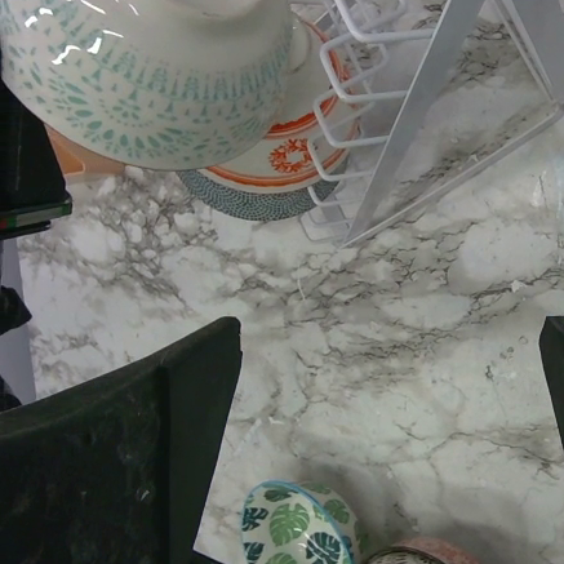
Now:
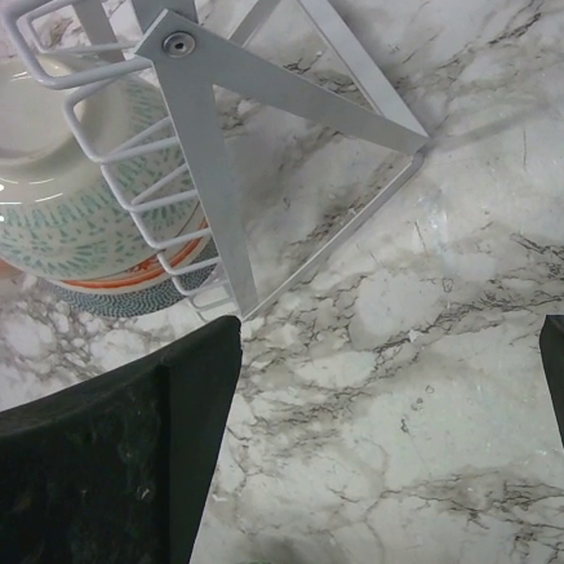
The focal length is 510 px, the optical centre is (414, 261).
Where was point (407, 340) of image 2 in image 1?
[508, 289]
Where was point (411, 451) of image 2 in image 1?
[491, 397]
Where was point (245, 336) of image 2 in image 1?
[334, 267]
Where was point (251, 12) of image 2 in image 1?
out of view
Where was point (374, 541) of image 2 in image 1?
[435, 479]
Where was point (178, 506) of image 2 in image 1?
on the gripper
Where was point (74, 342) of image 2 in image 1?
[144, 253]
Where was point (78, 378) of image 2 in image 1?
[143, 290]
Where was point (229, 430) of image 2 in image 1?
[298, 357]
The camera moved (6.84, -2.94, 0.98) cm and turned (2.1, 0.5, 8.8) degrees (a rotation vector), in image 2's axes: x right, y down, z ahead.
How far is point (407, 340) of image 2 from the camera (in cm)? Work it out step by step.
Match in image 1: (508, 289)
Lens distortion: small
With the camera's turn undone = (508, 289) rotated by (-2.1, -0.5, -8.8) degrees = (508, 293)
Disparity in x = 508 - 407 = 101 px
Pixels from centre = 508 - 414 = 94 px
Depth = (focal length · move right - pixels from centre · move ahead) / disparity = (510 · 6.84 - 94 · 0.98) / 101 = (3488.4 - 92.12) / 101 = 3396.28 / 101 = 33.6 cm
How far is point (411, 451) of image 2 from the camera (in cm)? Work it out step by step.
Match in image 1: (491, 397)
Lens distortion: small
With the camera's turn undone = (491, 397) rotated by (-2.1, -0.5, -8.8) degrees = (509, 404)
Disparity in x = 509 - 411 = 98 px
Pixels from centre = 509 - 414 = 95 px
Depth = (focal length · move right - pixels from centre · move ahead) / disparity = (510 · 6.84 - 95 · 0.98) / 98 = (3488.4 - 93.1) / 98 = 3395.3 / 98 = 34.6 cm
